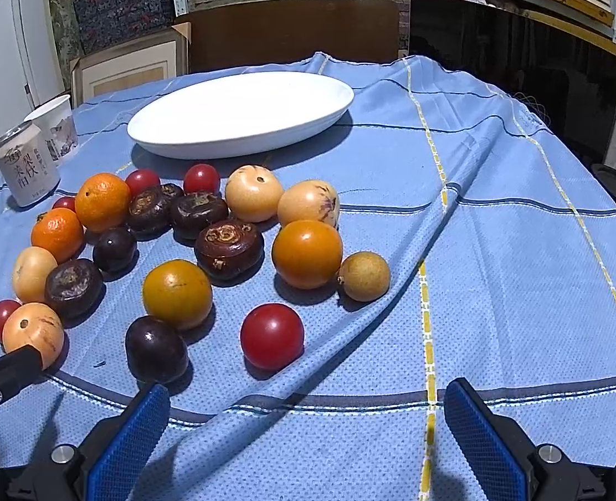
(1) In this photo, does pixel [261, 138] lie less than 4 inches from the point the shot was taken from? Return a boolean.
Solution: false
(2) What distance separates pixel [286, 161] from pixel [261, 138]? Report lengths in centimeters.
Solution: approx 4.1 centimeters
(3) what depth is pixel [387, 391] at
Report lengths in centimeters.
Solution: Its depth is about 14.2 centimeters.
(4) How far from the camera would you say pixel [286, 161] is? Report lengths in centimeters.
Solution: 30.4 centimeters.
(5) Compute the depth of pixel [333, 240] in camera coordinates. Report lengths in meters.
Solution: I'd say 0.176 meters.
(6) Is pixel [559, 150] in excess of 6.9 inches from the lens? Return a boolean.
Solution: true
